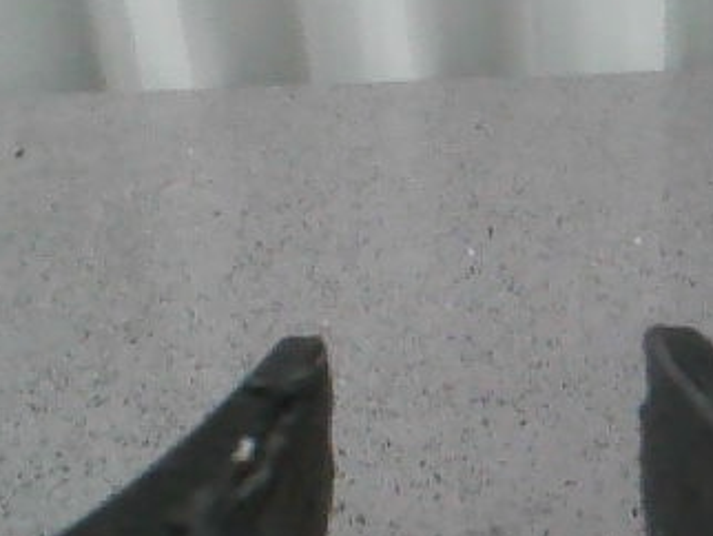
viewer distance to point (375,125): 62.8 cm
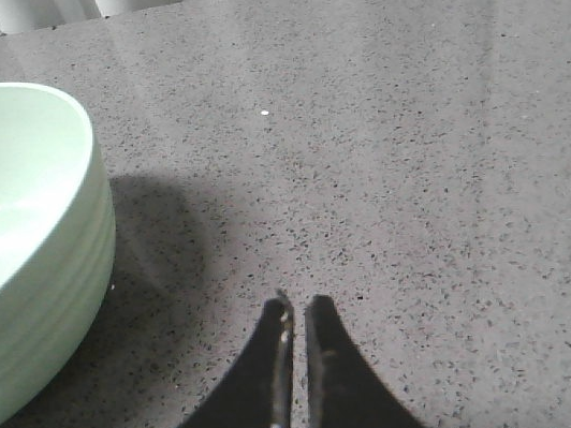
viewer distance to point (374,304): 25.0 cm
